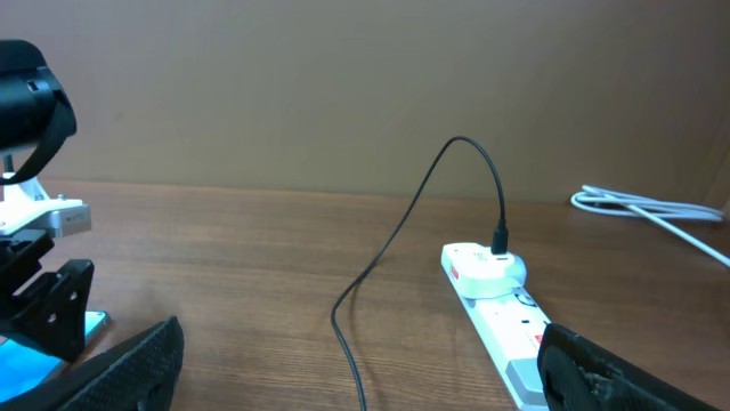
**Work out which of the spot at 655,21 and the spot at 230,385 is closer to the camera.**
The spot at 230,385.

**At what distance from the camera does the spot at 592,325 appear, in cm?**
Around 36.4cm.

**Could you estimate how far the spot at 213,82 is from the camera, in cm?**
Around 58.5cm.

